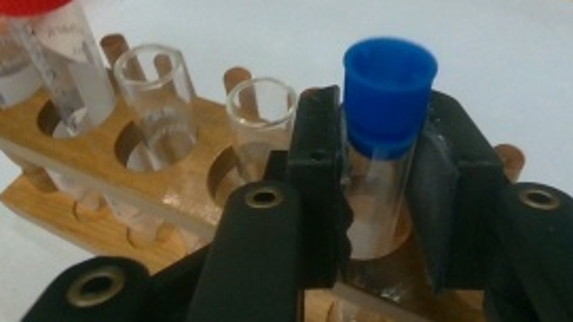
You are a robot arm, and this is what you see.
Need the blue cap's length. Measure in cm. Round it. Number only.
2
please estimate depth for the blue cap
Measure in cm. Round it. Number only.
8
